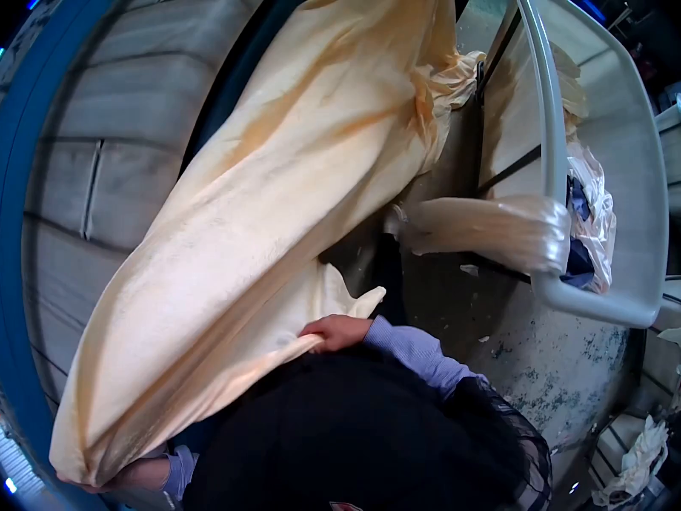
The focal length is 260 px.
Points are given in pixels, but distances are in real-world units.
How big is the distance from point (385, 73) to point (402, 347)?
82.4cm

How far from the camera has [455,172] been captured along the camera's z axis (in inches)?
42.03

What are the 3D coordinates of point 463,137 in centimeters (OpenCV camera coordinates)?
(58.1, -56.6, 104.9)

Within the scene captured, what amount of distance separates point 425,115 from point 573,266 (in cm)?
92.6

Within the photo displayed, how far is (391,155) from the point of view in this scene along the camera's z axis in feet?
3.271

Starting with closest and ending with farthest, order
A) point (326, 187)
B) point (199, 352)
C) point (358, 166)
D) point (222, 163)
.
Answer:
point (199, 352)
point (222, 163)
point (326, 187)
point (358, 166)

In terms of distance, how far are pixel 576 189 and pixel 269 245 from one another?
994 mm

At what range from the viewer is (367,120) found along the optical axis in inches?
25.09

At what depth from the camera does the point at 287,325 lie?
0.495 meters

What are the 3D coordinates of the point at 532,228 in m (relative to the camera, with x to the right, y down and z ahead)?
(0.354, -0.052, 0.385)

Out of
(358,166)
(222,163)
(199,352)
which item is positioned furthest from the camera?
(358,166)

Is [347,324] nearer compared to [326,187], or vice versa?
[347,324]

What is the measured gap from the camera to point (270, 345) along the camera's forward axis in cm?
42.3

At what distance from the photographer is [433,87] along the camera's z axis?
1.109 meters

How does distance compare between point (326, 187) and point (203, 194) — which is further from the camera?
point (326, 187)

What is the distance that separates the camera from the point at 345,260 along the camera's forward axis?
4.016 feet

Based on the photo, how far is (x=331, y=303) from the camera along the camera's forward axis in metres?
0.589

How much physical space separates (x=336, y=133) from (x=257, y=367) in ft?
1.657

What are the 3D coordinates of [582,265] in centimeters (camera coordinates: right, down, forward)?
(83.8, 2.5, 61.3)

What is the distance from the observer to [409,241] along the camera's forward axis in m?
1.149

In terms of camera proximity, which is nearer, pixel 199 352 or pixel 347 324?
pixel 199 352

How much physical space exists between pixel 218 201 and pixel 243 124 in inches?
7.84

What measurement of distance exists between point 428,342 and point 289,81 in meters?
0.627
